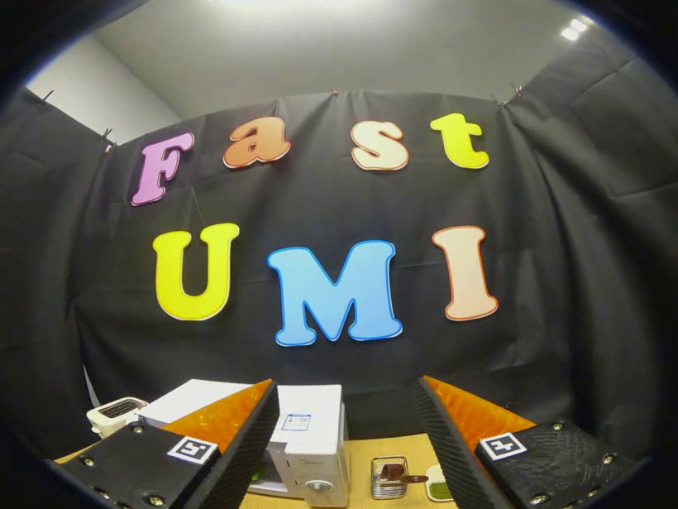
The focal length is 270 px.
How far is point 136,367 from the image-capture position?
1.997 ft

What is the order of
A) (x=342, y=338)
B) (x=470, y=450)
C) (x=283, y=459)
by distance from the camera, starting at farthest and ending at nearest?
(x=342, y=338) > (x=283, y=459) > (x=470, y=450)

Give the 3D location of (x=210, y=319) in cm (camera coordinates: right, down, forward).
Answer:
(-36.7, 20.1, 66.8)

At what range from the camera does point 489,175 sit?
747mm

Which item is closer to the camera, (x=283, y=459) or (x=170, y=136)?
(x=283, y=459)

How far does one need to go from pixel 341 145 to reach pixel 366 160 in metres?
0.103

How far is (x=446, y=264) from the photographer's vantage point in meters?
0.709

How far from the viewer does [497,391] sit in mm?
598

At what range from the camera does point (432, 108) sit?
2.657 feet

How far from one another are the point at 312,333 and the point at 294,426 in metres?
0.320

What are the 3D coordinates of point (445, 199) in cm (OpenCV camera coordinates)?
(32.2, -19.6, 74.7)

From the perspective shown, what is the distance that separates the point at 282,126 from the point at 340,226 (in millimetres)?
450

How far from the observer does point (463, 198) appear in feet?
2.446

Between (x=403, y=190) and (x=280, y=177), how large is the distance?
36.6 centimetres

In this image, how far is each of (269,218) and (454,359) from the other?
69.9 cm

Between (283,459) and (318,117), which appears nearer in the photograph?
(283,459)

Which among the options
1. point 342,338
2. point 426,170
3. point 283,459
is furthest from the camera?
point 426,170

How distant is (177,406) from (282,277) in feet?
1.514

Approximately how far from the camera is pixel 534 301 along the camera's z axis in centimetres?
63.4

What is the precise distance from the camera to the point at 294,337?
67.0 cm

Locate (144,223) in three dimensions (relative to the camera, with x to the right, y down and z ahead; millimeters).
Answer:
(-655, -130, 711)

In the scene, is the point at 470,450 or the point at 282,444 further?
the point at 282,444

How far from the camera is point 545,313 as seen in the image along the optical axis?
60.8 cm
